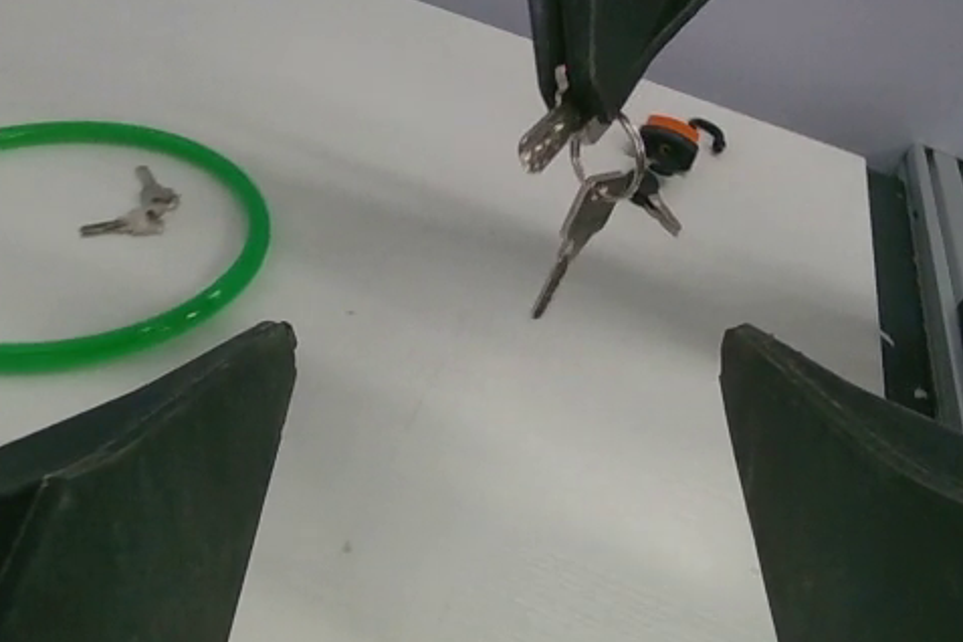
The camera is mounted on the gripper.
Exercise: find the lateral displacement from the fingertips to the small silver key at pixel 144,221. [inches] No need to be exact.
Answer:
Left by 8 in
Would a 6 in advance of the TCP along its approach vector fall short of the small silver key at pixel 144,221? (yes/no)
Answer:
Yes
